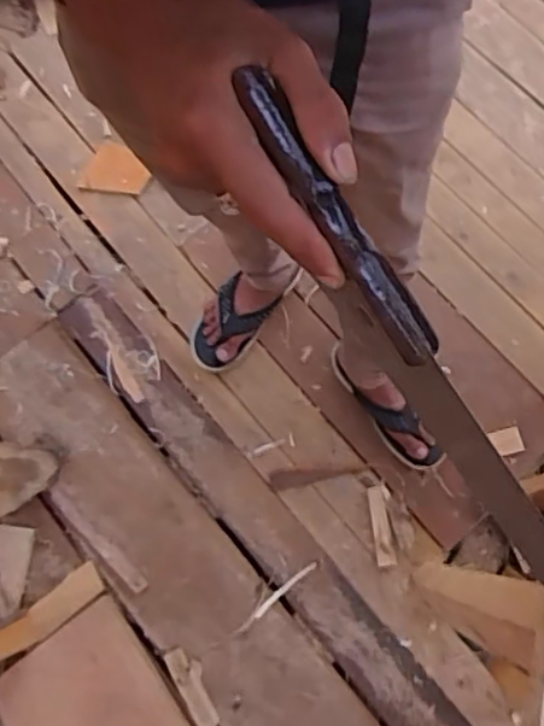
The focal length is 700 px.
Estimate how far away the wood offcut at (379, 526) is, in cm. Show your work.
Opposite edges: (376, 484), (388, 568)
Physical size ≈ 13.7 cm
Apparent size = √((388 - 376)² + (568 - 484)²) = 85 px
Distance = focal length × physical size / apparent size = 700 × 13.7 / 85 = 112.8 cm
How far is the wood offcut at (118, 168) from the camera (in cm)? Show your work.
Opposite edges: (80, 174), (150, 174)
Physical size ≈ 13.4 cm
Apparent size = 150 - 80 = 70 px
Distance = focal length × physical size / apparent size = 700 × 13.4 / 70 = 134.0 cm
